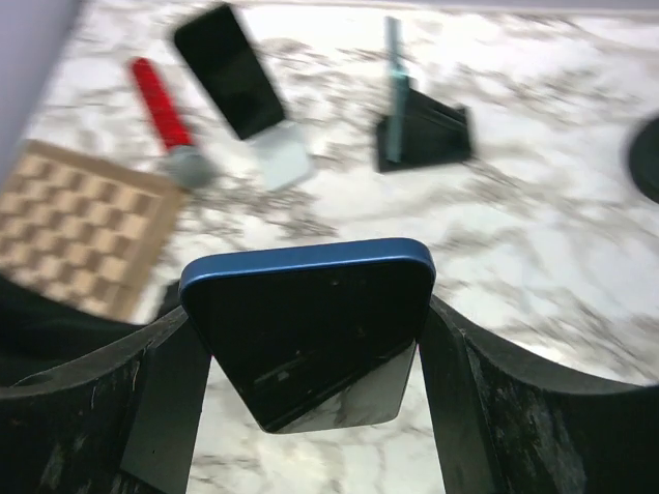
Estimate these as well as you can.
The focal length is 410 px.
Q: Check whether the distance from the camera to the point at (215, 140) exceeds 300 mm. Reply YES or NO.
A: YES
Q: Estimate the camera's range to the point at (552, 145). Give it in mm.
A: It's about 446 mm away.
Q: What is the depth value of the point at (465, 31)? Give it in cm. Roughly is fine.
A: 51 cm from the camera.
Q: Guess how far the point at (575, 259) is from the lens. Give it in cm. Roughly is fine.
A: It's roughly 41 cm from the lens.
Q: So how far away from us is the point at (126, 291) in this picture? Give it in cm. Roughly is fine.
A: About 50 cm.
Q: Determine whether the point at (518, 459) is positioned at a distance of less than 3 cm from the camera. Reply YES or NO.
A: NO
